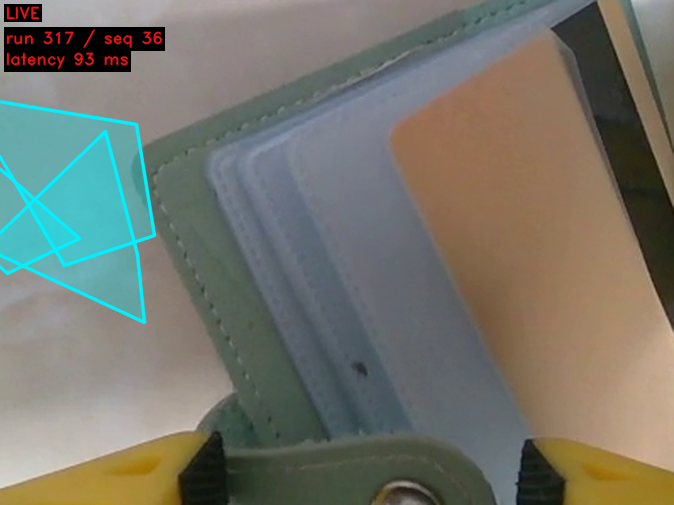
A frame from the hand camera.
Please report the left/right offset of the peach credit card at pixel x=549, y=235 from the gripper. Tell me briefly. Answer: 2.7 centimeters to the right.
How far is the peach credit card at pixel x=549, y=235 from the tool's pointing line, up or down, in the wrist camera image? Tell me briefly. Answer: A correction of 2.5 centimeters up.
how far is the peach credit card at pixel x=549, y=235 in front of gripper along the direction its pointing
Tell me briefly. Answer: 2.3 centimeters.
